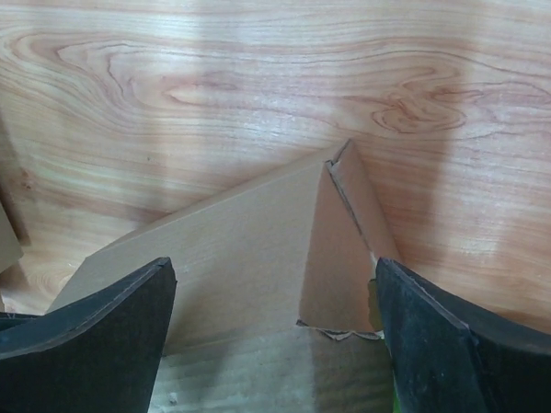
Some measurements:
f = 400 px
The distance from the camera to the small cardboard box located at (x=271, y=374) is 4 in.
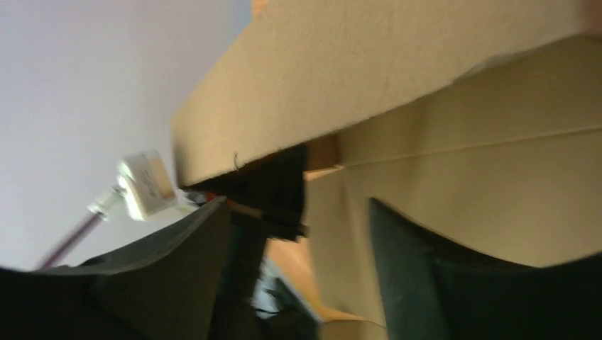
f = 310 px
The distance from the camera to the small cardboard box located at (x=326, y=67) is 4 in.
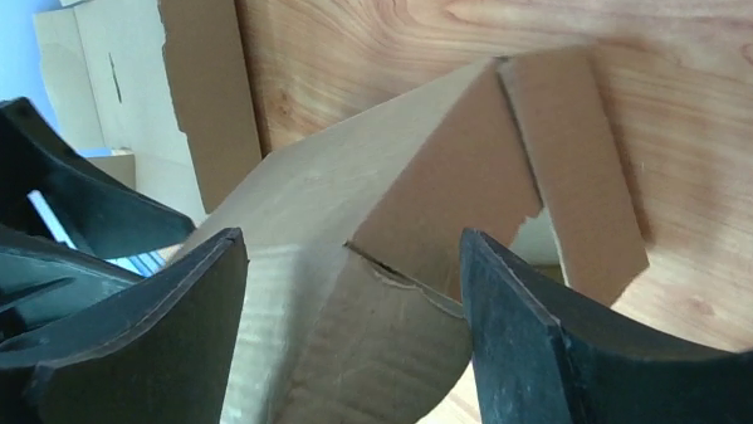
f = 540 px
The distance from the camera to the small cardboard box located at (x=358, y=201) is 6 in.
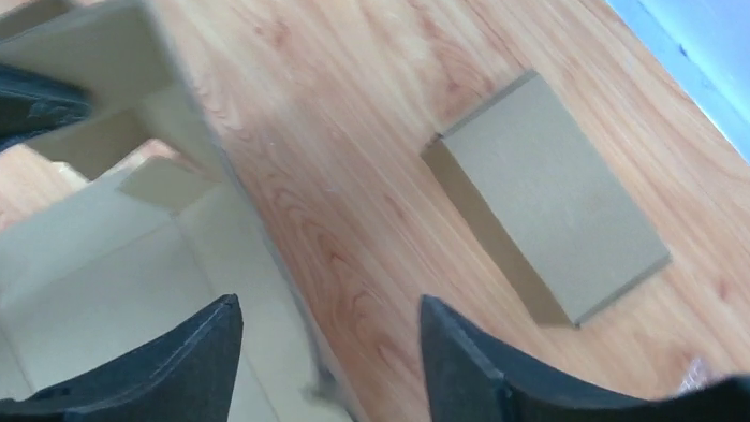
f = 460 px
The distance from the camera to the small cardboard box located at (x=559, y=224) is 14 in.
